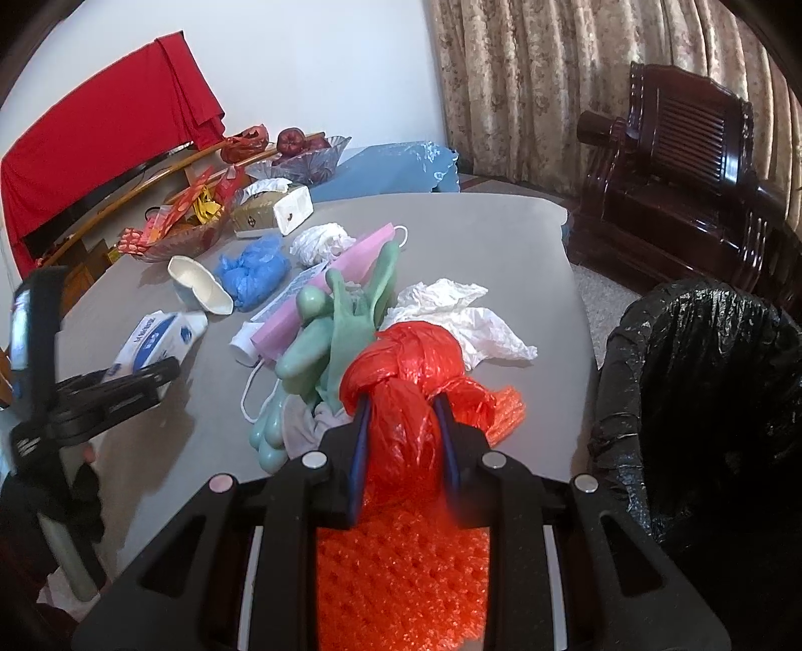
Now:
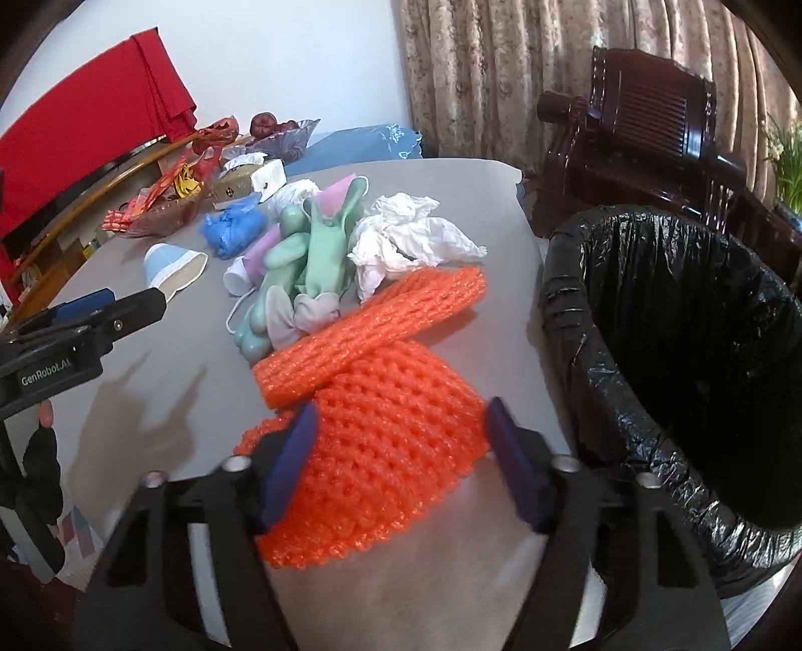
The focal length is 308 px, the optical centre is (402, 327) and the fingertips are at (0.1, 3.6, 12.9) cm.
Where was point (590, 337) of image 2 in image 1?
[637, 503]
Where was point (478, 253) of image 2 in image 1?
[527, 355]
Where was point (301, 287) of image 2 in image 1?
[322, 392]
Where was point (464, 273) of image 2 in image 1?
[505, 399]
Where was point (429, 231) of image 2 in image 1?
[474, 325]
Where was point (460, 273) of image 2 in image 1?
[502, 399]
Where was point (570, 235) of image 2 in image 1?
[632, 341]
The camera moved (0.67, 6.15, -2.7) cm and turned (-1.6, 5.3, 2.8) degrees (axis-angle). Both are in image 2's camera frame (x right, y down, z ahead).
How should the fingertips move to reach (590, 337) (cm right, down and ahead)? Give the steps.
In image 1: (637, 503)
Lens distortion: too large to triangulate
Estimated depth ≈ 12.3 cm
Right of the camera ≈ 8.6 cm
Down from the camera ≈ 0.5 cm
From the fingertips = (right, down, depth) - fingertips = (8.6, 0.5, 12.3) - (0.1, 3.6, 12.9) = (8.5, -3.1, -0.6) cm
Is that point where the fingertips would close? no
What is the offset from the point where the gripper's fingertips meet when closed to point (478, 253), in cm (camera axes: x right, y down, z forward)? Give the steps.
In image 1: (527, 355)
Lens distortion: small
With the camera's turn undone = (527, 355) rotated by (1.6, -5.3, -2.8) degrees = (496, 340)
Parallax in y = 340 - 253 = 87 px
Pixels from centre = 340 - 327 = 13 px
Depth = (focal length · move down - pixels from centre · move ahead) / parallax = (308 · 6.15 - 13 · (-2.7)) / 87 = (1894.2 - (-35.1)) / 87 = 1929.3 / 87 = 22.2 cm
Right of the camera ≈ 5.7 cm
Down from the camera ≈ -5.6 cm
From the fingertips = (right, down, depth) - fingertips = (5.7, -5.6, 22.2) - (0.1, 3.6, 12.9) = (5.6, -9.2, 9.3) cm
Is that point where the fingertips would close? no
